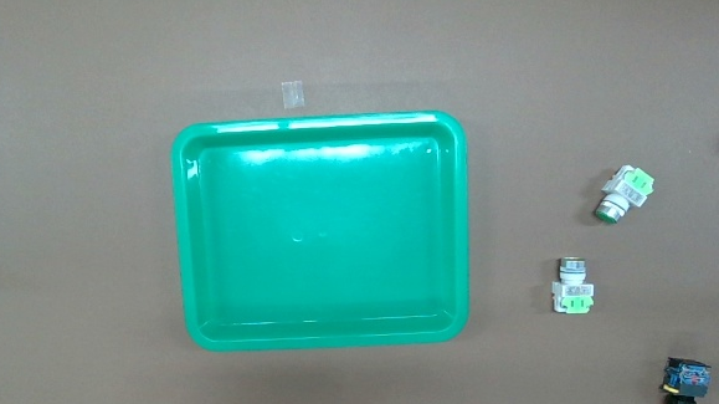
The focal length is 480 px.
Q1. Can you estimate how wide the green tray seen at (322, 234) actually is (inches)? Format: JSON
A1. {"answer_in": 13.0}

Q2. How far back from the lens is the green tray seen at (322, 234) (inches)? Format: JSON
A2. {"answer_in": 22.7}

